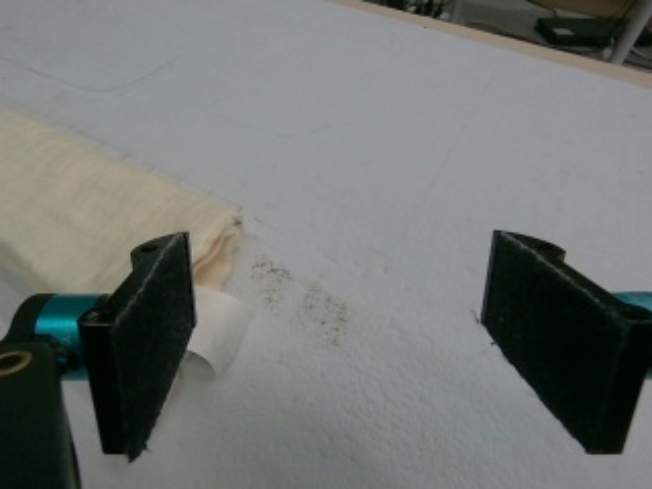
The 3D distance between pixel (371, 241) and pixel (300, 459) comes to 103 millimeters.
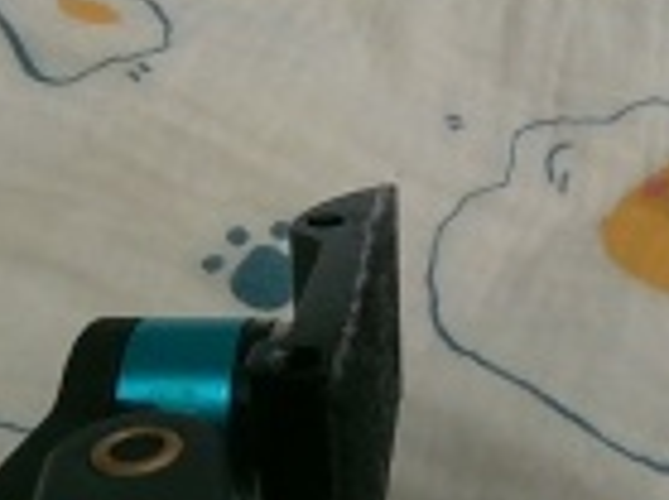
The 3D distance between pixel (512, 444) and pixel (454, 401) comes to 10 millimeters.
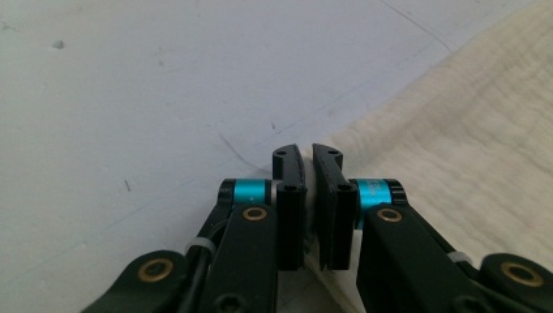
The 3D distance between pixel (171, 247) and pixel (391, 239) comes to 75 millimeters.
